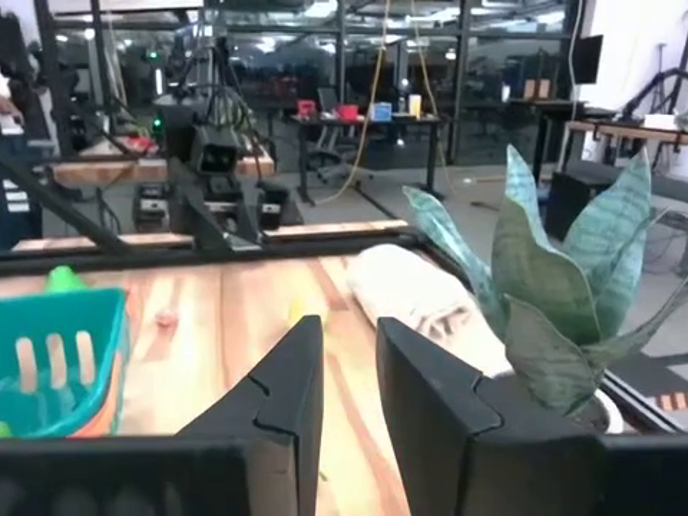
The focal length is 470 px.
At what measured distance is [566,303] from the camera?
0.26m

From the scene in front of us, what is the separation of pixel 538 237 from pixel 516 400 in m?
0.18

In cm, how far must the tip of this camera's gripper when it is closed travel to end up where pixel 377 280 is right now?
46.8

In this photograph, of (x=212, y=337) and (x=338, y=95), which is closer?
(x=212, y=337)

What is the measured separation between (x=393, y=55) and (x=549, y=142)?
5.912 feet

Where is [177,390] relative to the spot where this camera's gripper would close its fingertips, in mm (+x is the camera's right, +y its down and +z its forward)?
(-168, 111, 338)

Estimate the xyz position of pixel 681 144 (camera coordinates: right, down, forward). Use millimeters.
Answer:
(2044, -692, 2926)

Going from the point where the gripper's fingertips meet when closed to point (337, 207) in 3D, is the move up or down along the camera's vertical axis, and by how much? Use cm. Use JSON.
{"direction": "up", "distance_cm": 49.3}

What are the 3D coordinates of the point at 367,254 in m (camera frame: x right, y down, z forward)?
(0.031, -0.005, 0.637)

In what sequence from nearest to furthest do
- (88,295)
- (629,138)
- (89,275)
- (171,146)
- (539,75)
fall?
1. (88,295)
2. (171,146)
3. (89,275)
4. (629,138)
5. (539,75)

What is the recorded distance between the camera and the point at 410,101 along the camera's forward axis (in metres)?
4.53

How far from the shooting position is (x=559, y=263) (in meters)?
0.24

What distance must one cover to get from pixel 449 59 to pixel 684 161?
2542 millimetres

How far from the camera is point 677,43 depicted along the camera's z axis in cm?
381.9

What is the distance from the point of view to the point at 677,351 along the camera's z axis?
2286 millimetres

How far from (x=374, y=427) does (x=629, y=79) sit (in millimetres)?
4776

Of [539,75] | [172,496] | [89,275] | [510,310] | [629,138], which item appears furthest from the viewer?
[539,75]

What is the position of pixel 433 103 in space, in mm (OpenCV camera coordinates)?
(899, -1558, 4774)

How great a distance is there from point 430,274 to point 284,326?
18.8 cm

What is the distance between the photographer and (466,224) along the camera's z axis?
13.158 ft

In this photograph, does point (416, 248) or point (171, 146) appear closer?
point (171, 146)

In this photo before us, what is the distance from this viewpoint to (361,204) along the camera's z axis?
450.3 cm

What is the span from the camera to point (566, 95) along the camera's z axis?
4.58m

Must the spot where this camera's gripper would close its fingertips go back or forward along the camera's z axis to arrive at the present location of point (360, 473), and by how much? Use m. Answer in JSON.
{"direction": "forward", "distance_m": 0.253}

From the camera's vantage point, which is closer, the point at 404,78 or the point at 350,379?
the point at 350,379

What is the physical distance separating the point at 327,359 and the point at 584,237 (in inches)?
11.33

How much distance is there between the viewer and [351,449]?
1.267 ft
